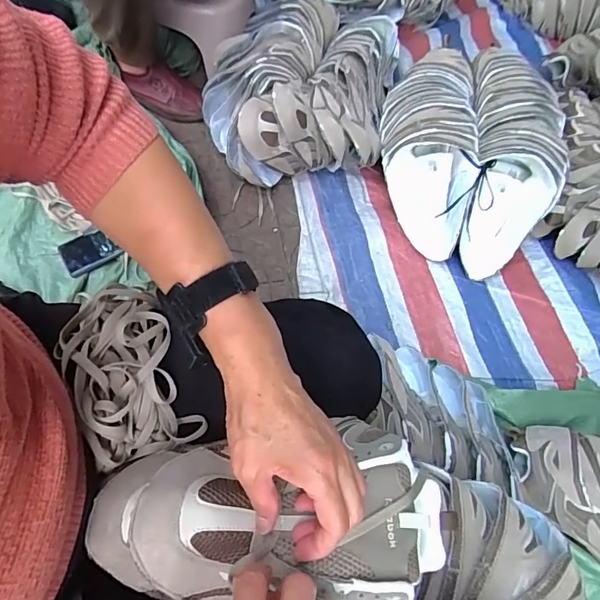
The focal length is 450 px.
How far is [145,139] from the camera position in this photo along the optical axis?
0.988ft

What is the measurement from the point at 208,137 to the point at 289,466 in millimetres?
889

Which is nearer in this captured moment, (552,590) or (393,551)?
(393,551)

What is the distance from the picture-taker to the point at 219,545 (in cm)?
32.1

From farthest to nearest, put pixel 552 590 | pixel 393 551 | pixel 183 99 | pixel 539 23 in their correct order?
1. pixel 539 23
2. pixel 183 99
3. pixel 552 590
4. pixel 393 551

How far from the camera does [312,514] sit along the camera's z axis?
1.107 ft

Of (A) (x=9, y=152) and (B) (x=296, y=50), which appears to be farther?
(B) (x=296, y=50)

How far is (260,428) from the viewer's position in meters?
0.29

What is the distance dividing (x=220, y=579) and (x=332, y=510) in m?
0.11

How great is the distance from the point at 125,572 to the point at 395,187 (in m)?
0.78

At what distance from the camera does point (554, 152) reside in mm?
795

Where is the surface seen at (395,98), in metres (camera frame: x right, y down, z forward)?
(0.194, -0.408, 0.923)

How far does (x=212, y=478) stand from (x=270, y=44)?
86.9cm

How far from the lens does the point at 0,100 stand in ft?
0.76

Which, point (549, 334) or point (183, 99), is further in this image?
point (183, 99)

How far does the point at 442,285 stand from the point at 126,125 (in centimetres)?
72.1

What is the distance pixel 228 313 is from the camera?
11.80 inches

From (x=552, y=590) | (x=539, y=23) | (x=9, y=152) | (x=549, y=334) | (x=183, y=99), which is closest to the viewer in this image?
(x=9, y=152)

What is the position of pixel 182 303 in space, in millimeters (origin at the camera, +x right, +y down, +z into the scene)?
(-80, 3, 308)

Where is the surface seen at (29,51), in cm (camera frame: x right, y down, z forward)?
(-14.2, -13.1, 23.9)

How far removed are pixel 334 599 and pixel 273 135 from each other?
0.77 metres

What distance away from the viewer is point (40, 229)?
867 mm

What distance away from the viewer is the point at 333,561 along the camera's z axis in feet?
1.07
